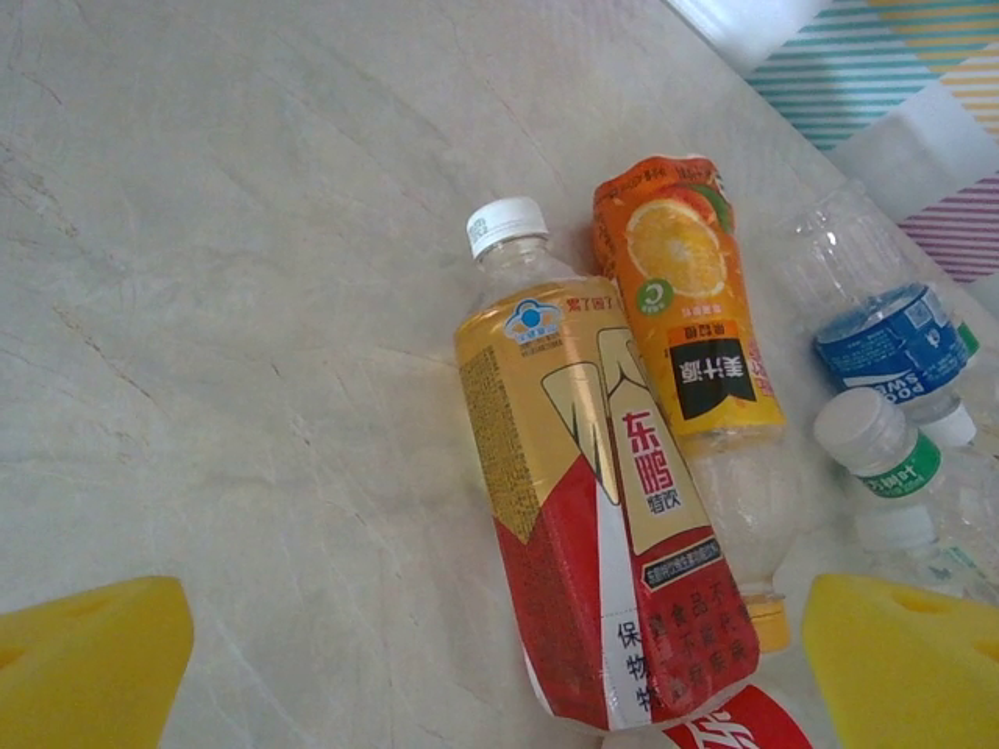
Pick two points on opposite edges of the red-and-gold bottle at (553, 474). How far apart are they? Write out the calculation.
True span: about 6.5 cm
Endpoints: (491, 500), (667, 428)
Apparent span = sqrt((667 - 491)^2 + (500 - 428)^2) = 190 px
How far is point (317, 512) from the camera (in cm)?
20.6
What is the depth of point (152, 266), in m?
0.205
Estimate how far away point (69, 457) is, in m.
0.178
